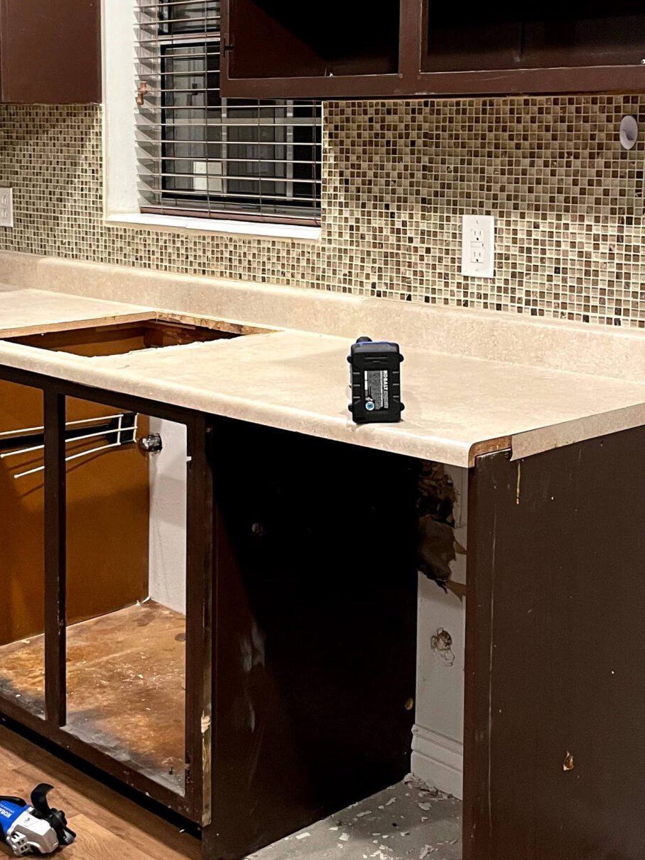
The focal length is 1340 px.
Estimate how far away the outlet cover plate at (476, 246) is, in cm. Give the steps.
Edges: (478, 215), (477, 276)
Physical size ≈ 12.7 cm
Size in pixels = √((478 - 477)² + (276 - 215)²) = 61 px
Distance = focal length × physical size / size in pixels = 1340 × 12.7 / 61 = 279.0 cm
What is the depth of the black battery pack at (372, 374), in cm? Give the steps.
Edges: (367, 337), (370, 422)
Physical size ≈ 13.5 cm
Size in pixels = √((370 - 367)² + (422 - 337)²) = 85 px
Distance = focal length × physical size / size in pixels = 1340 × 13.5 / 85 = 212.8 cm
